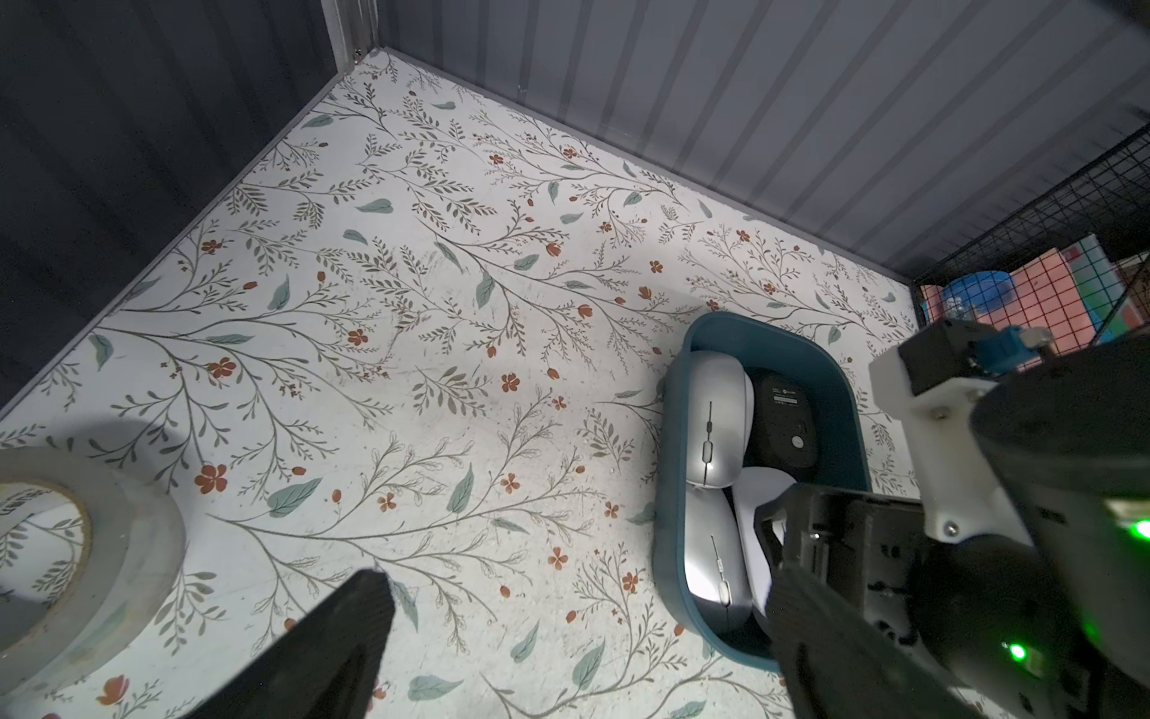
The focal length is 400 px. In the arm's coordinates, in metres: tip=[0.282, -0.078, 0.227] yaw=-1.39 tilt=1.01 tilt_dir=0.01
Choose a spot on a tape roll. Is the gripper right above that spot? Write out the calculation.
Tape roll: at (138, 547)
Spot straight below the gripper: (493, 597)
Error right in the image ≈ -0.191 m
Error up in the image ≈ 0.022 m
Image right, in the arm's axes = (cos(yaw), sin(yaw)) = (cos(-1.39), sin(-1.39)) = (0.180, -0.984)
Image up, in the arm's axes = (-sin(yaw), cos(yaw)) = (0.984, 0.180)
Move = error right × image right + error up × image up = -0.191 × (0.180, -0.984) + 0.022 × (0.984, 0.180) = (-0.013, 0.192) m
Target = tip + move = (0.282, -0.078) + (-0.013, 0.192) = (0.269, 0.114) m
Distance to move = √((-0.013)² + 0.192²) = 0.192 m
Lined up (within 0.02 m)? 0.192 ≥ 0.02, so no
